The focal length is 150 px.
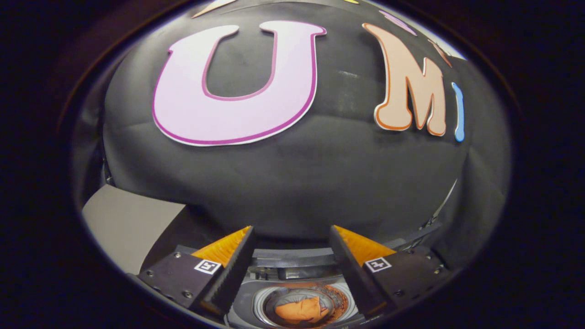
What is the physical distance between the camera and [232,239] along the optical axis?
117mm

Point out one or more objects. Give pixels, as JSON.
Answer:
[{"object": "washing machine", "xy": [292, 267]}]

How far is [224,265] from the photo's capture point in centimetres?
7.4

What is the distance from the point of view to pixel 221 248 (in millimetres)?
96
